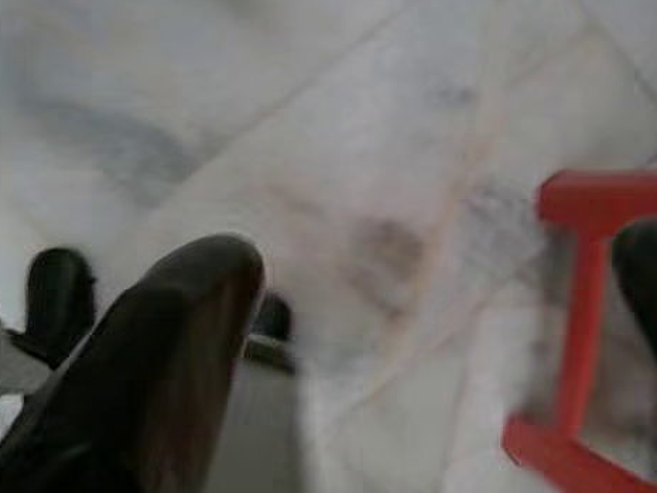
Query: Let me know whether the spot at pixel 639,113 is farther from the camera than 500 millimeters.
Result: yes
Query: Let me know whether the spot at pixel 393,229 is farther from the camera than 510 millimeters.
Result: yes
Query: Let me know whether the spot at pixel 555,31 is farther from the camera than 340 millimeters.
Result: yes
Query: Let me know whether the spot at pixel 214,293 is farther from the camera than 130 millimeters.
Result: no
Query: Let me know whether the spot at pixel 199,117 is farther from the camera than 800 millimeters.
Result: no
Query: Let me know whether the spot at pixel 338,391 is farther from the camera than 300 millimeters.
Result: yes
